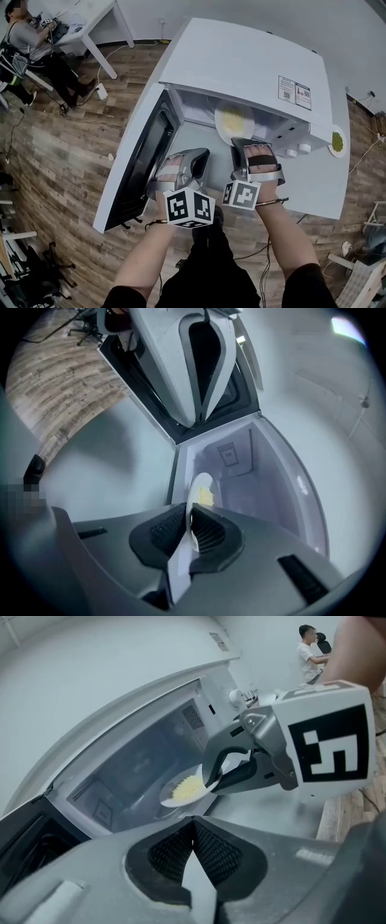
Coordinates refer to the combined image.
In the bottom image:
Prompt: Depth comparison between the point at x=277, y=734 and the plate at x=185, y=790: which is farther?
Response: plate at x=185, y=790

Prompt: How far does the point at x=257, y=673 lie from the point of view of this shot, in metres? Leave out the unit.
Response: 2.238

Prompt: Estimate the camera's range to the point at x=252, y=658. Give it in metres. Leave out the unit.
Response: 2.024

Prompt: Let me know how far beyond the point at x=253, y=785 the point at x=204, y=743 sits along the viewing direction. Give it in metres. Leave out the unit.
Response: 0.161

Prompt: Between the point at x=296, y=749 and the point at x=143, y=665, which is further from where the shot was taken?
Response: point at x=143, y=665

